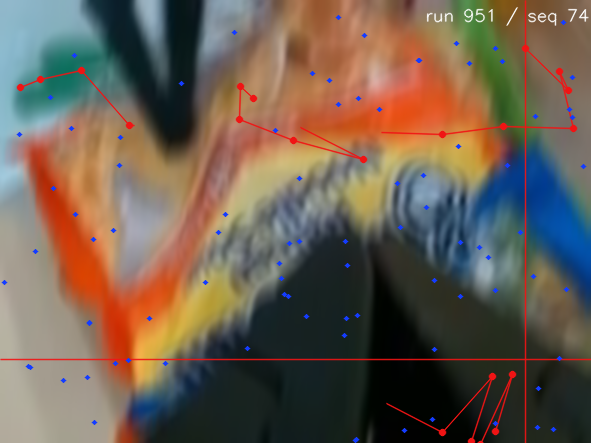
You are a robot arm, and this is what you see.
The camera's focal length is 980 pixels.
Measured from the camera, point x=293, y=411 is 6.7 cm away.
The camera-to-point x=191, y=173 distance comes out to 29.0 cm.
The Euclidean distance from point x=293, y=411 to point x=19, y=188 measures 33.1 cm.
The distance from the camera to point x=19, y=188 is 37.9 cm.
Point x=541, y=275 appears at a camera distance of 22.8 cm.
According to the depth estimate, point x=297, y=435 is 6.4 cm from the camera.
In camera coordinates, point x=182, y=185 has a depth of 29.0 cm.
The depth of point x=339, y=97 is 28.0 cm.
